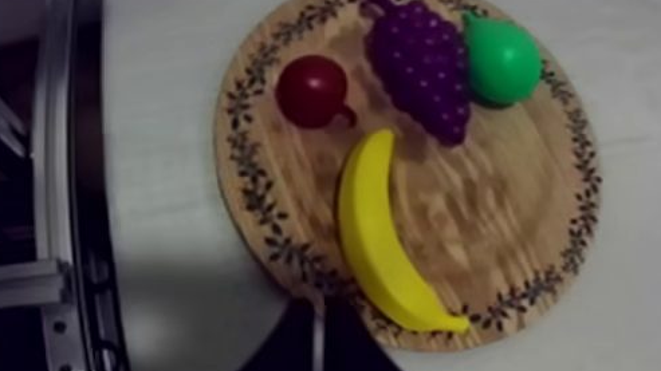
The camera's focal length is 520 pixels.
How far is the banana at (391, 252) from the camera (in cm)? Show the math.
Physical size: about 12.4 cm
Endpoints: (351, 151), (423, 330)
Size in pixels = sqrt((423 - 351)^2 + (330 - 151)^2) = 193 px
Distance from the camera = focal length * physical size / size in pixels = 520 * 12.4 / 193 = 33.4 cm
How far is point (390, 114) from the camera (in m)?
0.380
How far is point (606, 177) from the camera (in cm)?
40.4
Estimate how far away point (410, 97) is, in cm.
36.4
